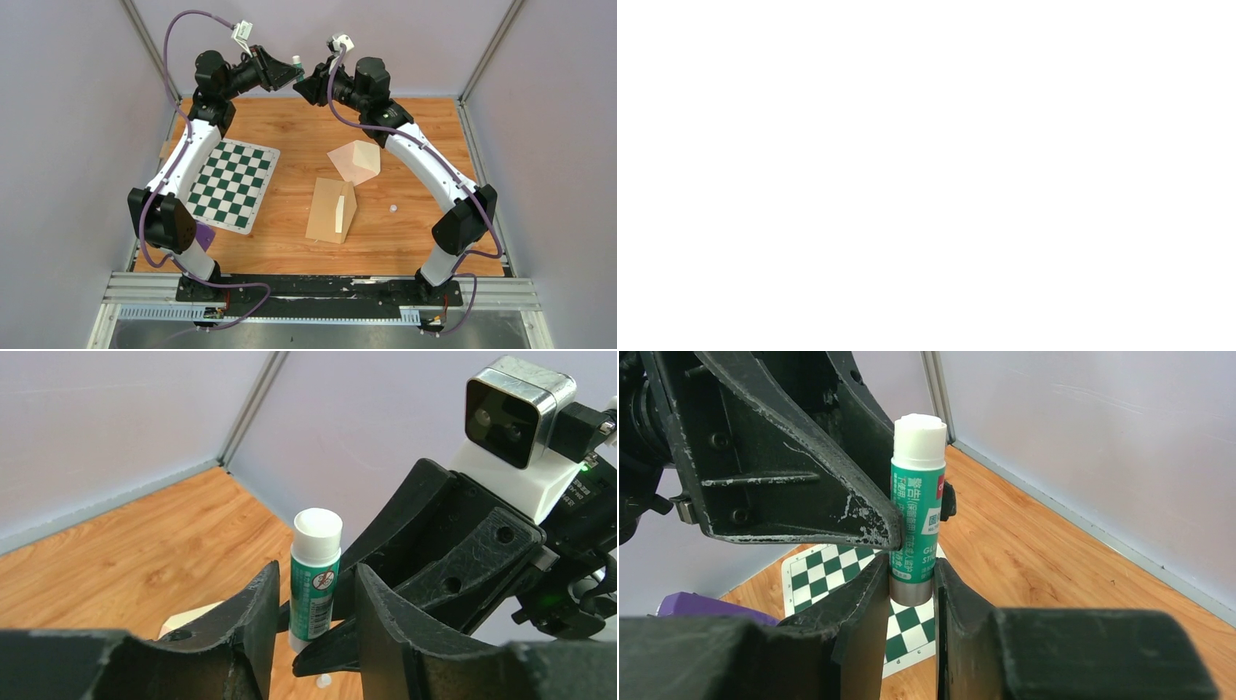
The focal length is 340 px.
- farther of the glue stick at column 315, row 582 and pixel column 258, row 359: pixel column 258, row 359
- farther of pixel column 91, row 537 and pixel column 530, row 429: pixel column 91, row 537
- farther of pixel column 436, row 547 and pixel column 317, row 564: pixel column 436, row 547
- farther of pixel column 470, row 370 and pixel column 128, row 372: pixel column 470, row 370
